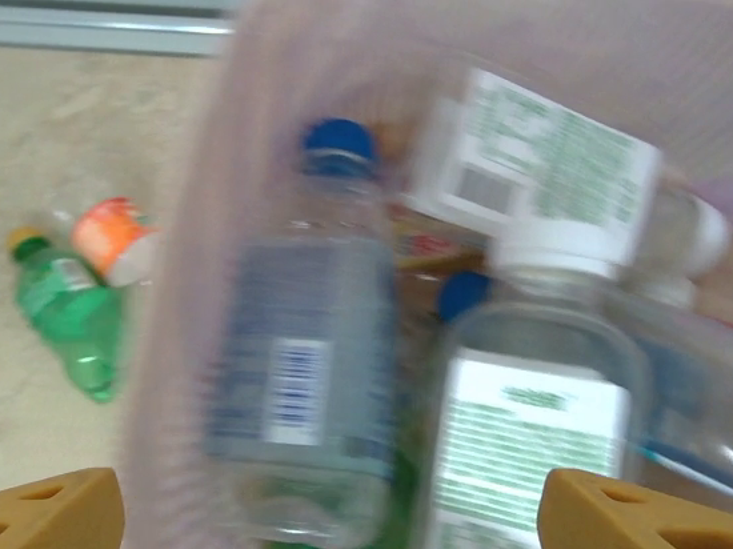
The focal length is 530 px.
If the robot picked up the white-labelled bottle at pixel [523, 440], it would carry it to the blue cap at pixel [339, 140] by moving it to the left in the frame.
Sliding the white-labelled bottle at pixel [523, 440] over to the blue cap at pixel [339, 140] would move it in the image in this vertical direction: up.
